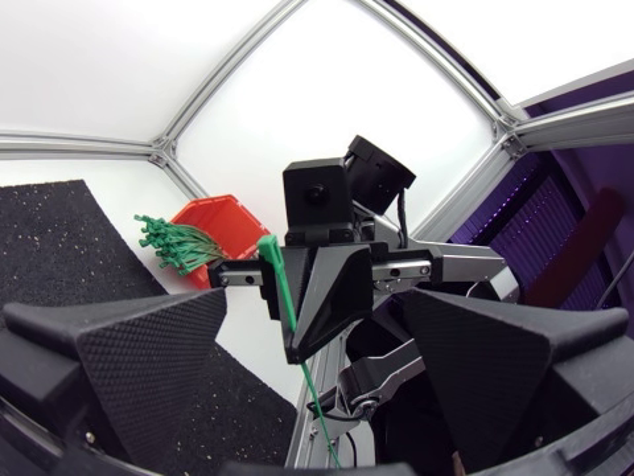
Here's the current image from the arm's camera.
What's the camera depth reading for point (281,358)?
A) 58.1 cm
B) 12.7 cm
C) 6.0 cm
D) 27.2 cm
A

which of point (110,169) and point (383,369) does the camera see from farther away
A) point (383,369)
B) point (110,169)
B

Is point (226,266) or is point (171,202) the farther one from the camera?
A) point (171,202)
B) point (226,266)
A

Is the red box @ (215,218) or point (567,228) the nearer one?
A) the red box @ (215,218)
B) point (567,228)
A

